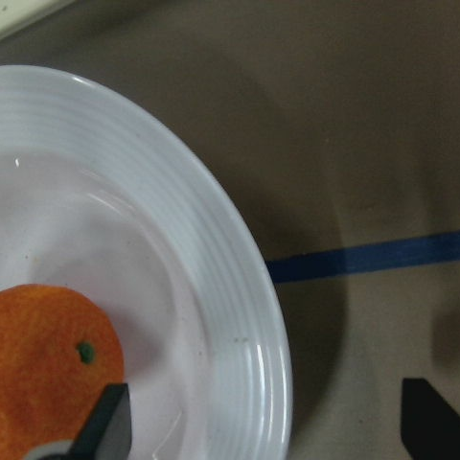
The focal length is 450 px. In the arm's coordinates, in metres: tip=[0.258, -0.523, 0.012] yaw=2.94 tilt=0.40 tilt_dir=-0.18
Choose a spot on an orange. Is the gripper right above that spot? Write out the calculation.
Orange: pixel (18, 364)
Going straight down, the gripper lands at: (262, 390)
Error right in the picture ≈ -0.071 m
Error up in the picture ≈ 0.015 m
Picture right, in the arm's axes = (cos(yaw), sin(yaw)) = (cos(2.94), sin(2.94)) = (-0.980, 0.200)
Picture up, in the arm's axes = (-sin(yaw), cos(yaw)) = (-0.200, -0.980)
Move = error right × picture right + error up × picture up = -0.071 × (-0.980, 0.200) + 0.015 × (-0.200, -0.980) = (0.067, -0.029) m
Target = tip + move = (0.258, -0.523) + (0.067, -0.029) = (0.325, -0.552) m
Distance to move = √(0.067² + (-0.029)²) = 0.073 m
Lined up (within 0.02 m)? 0.073 ≥ 0.02, so no
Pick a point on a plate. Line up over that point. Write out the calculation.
Plate: pixel (57, 184)
Going straight down, the gripper lands at: (262, 390)
Error right in the picture ≈ -0.088 m
Error up in the picture ≈ 0.074 m
Picture right, in the arm's axes = (cos(yaw), sin(yaw)) = (cos(2.94), sin(2.94)) = (-0.980, 0.200)
Picture up, in the arm's axes = (-sin(yaw), cos(yaw)) = (-0.200, -0.980)
Move = error right × picture right + error up × picture up = -0.088 × (-0.980, 0.200) + 0.074 × (-0.200, -0.980) = (0.071, -0.090) m
Target = tip + move = (0.258, -0.523) + (0.071, -0.090) = (0.329, -0.613) m
Distance to move = √(0.071² + (-0.090)²) = 0.115 m
Lined up before the move (within 0.02 m)? 0.115 ≥ 0.02, so no
